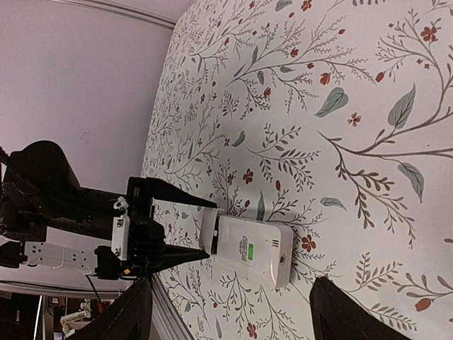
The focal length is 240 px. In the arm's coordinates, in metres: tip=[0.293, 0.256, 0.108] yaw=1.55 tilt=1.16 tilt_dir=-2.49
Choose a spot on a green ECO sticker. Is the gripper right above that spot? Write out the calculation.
Green ECO sticker: pixel (250, 246)
Going straight down, the gripper lands at: (347, 270)
Offset right in the image: about -0.086 m
Offset up in the image: about 0.026 m
Image right, in the arm's axes = (cos(yaw), sin(yaw)) = (cos(1.55), sin(1.55)) = (0.021, 1.000)
Image up, in the arm's axes = (-sin(yaw), cos(yaw)) = (-1.000, 0.021)
Move = offset right * image right + offset up * image up = -0.086 * (0.021, 1.000) + 0.026 * (-1.000, 0.021) = (-0.028, -0.085) m
Goal = tip + move = (0.293, 0.256) + (-0.028, -0.085) = (0.265, 0.171) m
Distance to move = sqrt((-0.028)^2 + (-0.085)^2) = 0.089 m
Lined up (within 0.02 m)? 0.089 >= 0.02, so no
